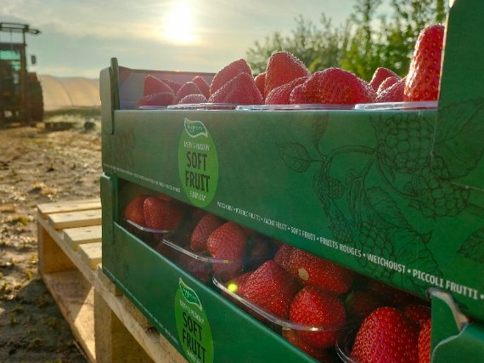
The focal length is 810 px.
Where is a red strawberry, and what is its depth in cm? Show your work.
Location: (425, 65)
Edge pixels: (419, 99), (435, 25)
Size in pixels = √((435 - 419)² + (99 - 25)²) = 76 px
Actual size ≈ 4.3 cm
Depth = focal length · actual size / size in pixels = 810 · 4.3 / 76 = 45.8 cm
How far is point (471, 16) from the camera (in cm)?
35.9
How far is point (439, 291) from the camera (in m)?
0.389
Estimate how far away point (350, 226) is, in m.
0.439
